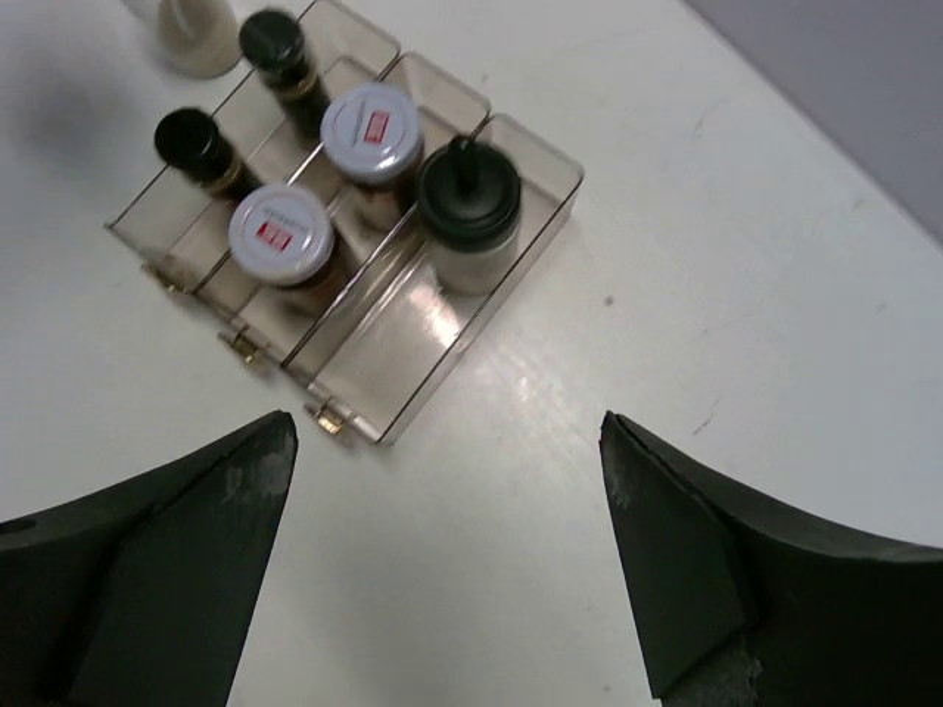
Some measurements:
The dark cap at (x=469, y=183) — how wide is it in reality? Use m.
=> About 0.058 m
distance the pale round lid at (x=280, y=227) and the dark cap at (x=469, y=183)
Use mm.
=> About 117 mm
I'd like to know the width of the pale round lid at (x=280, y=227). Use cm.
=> About 6.0 cm
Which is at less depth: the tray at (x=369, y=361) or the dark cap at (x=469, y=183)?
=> The dark cap
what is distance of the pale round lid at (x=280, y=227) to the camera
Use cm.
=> About 34.3 cm
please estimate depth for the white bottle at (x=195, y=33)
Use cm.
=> About 42.8 cm
